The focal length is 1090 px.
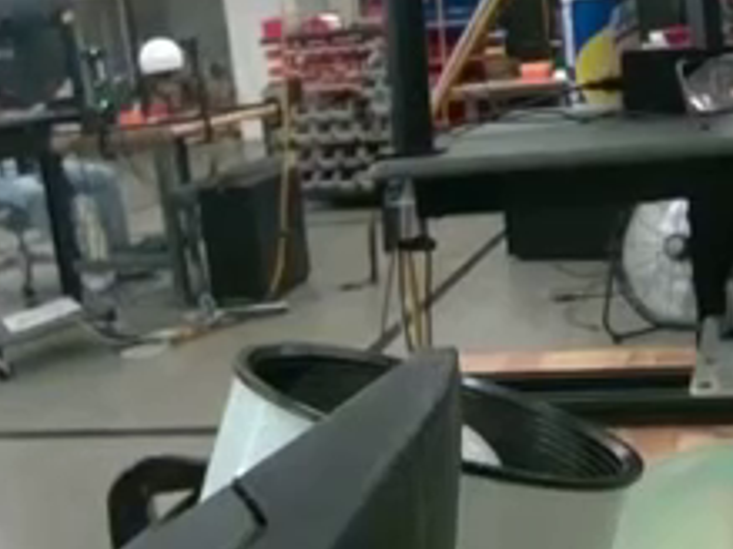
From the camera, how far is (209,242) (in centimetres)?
387.2

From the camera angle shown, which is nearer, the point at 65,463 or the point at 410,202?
the point at 410,202

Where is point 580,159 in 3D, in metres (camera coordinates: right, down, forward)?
(0.218, -0.117, 1.080)

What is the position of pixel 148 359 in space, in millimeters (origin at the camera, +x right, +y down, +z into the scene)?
(-661, 262, 3593)

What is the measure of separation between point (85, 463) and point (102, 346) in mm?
1006

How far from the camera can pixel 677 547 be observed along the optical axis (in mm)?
532

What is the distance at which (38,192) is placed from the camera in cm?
399.1

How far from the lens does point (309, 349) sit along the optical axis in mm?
304

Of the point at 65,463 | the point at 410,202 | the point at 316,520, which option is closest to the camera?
the point at 316,520

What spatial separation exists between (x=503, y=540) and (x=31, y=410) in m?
3.22

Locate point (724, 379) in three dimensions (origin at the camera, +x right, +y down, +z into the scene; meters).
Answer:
(0.251, 0.075, 0.736)

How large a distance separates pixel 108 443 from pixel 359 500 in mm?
3008

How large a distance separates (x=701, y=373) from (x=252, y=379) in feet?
1.82

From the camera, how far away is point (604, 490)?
0.26 m

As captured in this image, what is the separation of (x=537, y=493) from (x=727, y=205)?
835 millimetres

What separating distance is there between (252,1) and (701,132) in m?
4.08

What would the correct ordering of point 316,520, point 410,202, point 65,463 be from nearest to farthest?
point 316,520
point 410,202
point 65,463

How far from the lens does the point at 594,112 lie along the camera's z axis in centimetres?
132.5

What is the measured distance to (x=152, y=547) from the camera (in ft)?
0.23

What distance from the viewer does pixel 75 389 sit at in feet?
11.19

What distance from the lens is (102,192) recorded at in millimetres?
4042

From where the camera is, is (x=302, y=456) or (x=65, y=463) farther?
(x=65, y=463)
